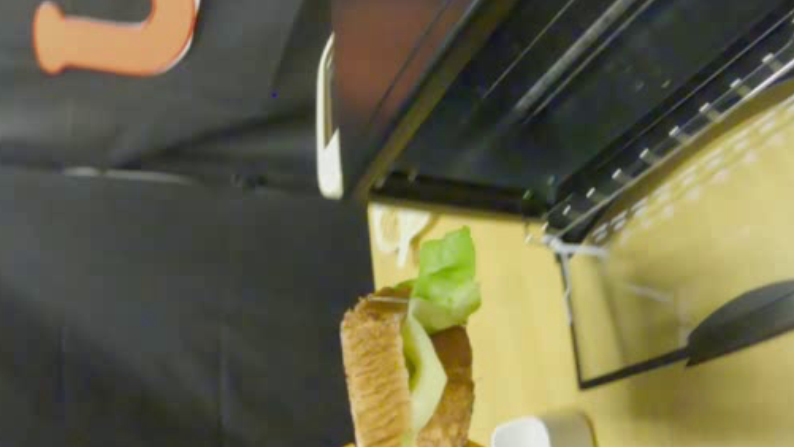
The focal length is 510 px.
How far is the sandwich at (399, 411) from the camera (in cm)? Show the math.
Physical size ≈ 3.1 cm
Edges: (352, 411), (471, 411)
Size in pixels = 471 - 352 = 119 px
Depth = focal length * physical size / size in pixels = 510 * 3.1 / 119 = 13.3 cm
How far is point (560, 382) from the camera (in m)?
0.40
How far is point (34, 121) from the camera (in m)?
0.72
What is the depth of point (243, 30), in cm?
65.9
